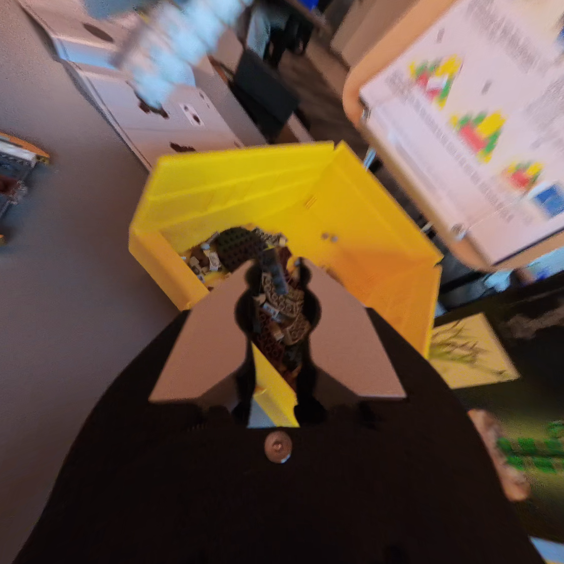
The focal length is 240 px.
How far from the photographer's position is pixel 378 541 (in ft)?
0.127

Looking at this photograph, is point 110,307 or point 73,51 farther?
point 73,51

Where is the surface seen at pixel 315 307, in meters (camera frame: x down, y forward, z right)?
(0.011, 0.098, 0.014)

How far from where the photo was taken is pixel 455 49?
0.918 feet

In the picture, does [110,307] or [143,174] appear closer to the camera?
[110,307]

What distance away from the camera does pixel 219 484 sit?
0.147 feet

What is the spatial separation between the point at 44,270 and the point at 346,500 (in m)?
0.218

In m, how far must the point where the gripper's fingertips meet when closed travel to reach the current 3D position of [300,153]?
0.159

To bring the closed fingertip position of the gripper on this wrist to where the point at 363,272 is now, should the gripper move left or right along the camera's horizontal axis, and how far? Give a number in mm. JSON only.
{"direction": "right", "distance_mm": 134}

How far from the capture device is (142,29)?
0.070 m

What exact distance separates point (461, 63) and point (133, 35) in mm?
377

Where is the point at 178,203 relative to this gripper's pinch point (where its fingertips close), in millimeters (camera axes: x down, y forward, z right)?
(-42, 14, -72)

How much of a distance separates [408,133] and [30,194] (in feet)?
1.296

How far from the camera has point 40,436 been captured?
128 millimetres

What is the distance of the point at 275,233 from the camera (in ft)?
1.020

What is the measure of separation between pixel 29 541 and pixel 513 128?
0.438 m

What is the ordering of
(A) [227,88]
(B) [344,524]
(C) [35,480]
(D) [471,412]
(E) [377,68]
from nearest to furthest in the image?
1. (B) [344,524]
2. (C) [35,480]
3. (D) [471,412]
4. (E) [377,68]
5. (A) [227,88]

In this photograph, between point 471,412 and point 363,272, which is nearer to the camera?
point 471,412

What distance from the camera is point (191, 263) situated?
0.216 m

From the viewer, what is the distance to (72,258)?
0.575 ft

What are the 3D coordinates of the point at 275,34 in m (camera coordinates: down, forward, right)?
(-2.006, 1.918, -0.051)

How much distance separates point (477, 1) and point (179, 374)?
18.49 inches

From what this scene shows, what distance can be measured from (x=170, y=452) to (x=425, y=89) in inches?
16.56

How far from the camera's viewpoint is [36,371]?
0.455 ft

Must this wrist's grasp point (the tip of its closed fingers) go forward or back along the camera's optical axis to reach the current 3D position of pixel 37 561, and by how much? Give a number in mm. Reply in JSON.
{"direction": "back", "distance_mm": 114}

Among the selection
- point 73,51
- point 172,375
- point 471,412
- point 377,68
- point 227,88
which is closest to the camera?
point 172,375

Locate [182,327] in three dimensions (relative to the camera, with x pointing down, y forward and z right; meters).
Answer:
(0.016, 0.086, -0.036)
